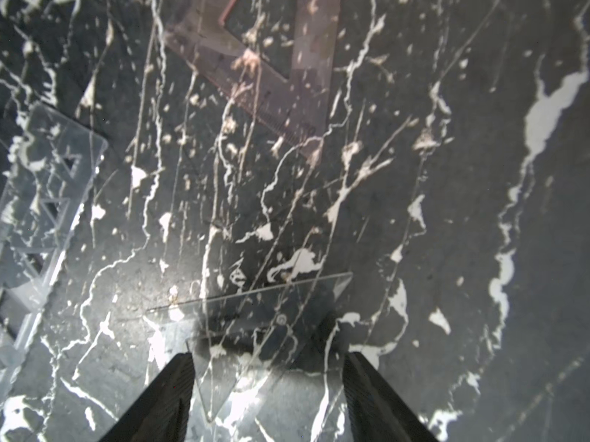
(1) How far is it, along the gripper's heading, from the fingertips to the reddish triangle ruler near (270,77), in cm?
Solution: Approximately 4.3 cm.
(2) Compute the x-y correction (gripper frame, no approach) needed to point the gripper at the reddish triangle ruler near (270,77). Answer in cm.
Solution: Left 0.5 cm and up 9.2 cm.
